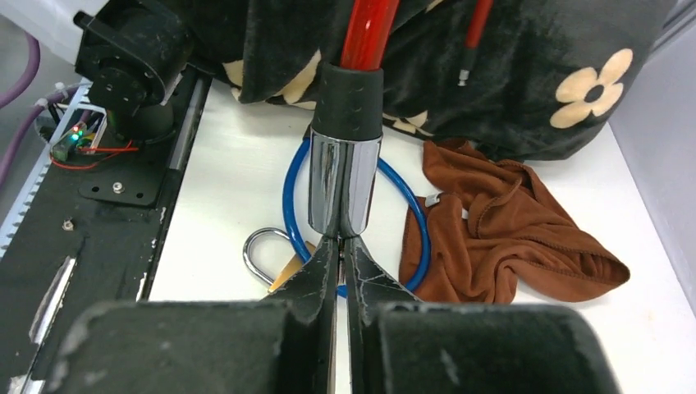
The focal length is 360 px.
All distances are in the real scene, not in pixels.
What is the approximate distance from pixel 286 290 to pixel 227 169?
34.7 centimetres

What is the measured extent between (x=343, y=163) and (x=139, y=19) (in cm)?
26.8

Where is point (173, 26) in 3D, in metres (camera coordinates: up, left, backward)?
(0.147, 0.148, -0.302)

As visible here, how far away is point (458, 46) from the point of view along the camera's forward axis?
399 mm

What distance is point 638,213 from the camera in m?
0.575

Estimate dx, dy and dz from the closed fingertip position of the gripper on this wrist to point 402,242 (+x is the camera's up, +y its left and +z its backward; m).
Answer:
(-0.036, -0.069, -0.274)

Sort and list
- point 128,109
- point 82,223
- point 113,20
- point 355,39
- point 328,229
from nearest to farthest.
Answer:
point 355,39 → point 328,229 → point 113,20 → point 128,109 → point 82,223

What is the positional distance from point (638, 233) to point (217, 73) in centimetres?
66.1

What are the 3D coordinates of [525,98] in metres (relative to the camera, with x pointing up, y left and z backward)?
(0.124, -0.223, -0.438)

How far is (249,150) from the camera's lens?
1.395ft

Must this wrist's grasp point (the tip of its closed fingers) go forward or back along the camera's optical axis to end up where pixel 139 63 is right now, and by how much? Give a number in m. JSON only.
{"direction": "forward", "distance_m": 0.126}

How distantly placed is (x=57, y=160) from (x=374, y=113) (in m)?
0.381

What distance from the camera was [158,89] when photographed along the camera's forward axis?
29.8cm

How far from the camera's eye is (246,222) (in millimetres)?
382

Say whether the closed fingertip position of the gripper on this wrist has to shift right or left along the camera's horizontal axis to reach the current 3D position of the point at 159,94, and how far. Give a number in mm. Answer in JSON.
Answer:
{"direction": "left", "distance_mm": 159}

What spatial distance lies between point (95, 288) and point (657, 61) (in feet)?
2.962

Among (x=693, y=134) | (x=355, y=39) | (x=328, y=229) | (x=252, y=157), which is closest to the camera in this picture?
(x=355, y=39)

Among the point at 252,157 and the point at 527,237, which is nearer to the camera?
the point at 252,157

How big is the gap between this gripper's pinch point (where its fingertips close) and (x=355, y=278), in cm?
5.6

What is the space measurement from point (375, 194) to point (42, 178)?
350mm

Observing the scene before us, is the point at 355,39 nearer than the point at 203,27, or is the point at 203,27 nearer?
the point at 355,39

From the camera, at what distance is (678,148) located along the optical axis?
0.580 m

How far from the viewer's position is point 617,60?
16.58 inches

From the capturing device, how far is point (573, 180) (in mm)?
566

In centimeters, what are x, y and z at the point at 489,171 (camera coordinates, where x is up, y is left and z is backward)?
(3.6, -19.7, -48.6)

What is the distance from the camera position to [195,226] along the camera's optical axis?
36.5 centimetres

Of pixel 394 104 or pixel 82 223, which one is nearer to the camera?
pixel 82 223
